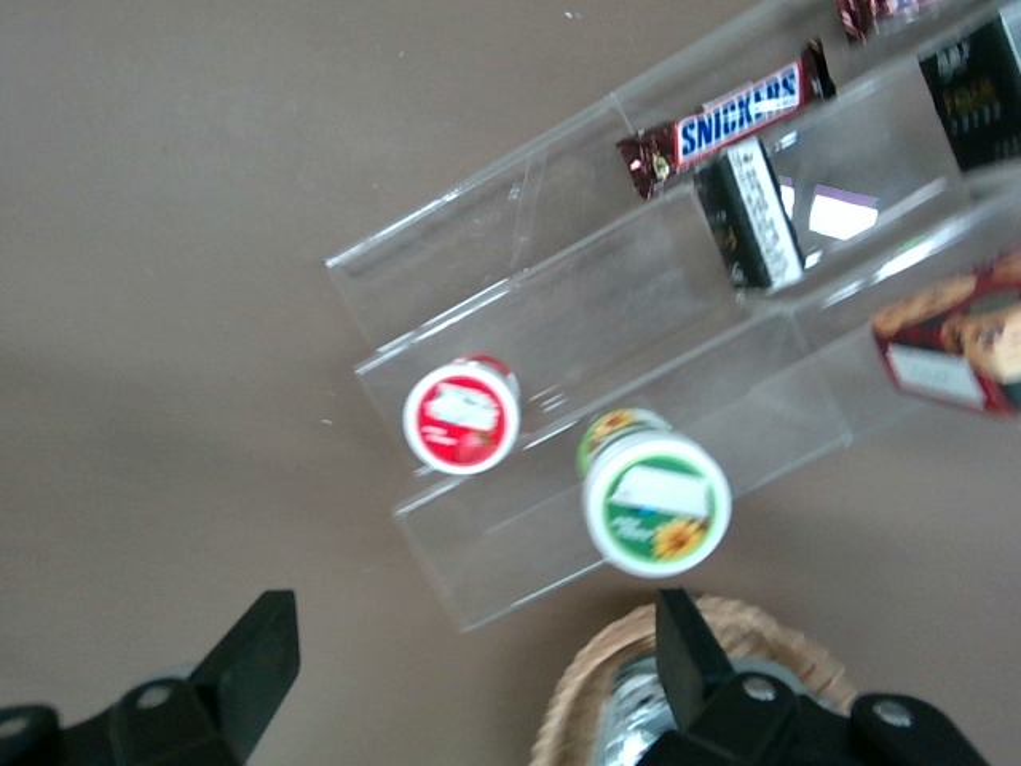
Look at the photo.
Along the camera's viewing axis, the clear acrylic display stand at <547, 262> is 456 mm out.
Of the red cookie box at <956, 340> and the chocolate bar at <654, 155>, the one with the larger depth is the chocolate bar.
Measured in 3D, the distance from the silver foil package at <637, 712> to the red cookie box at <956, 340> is 316 mm.
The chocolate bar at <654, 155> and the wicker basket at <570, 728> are 414 mm apart.
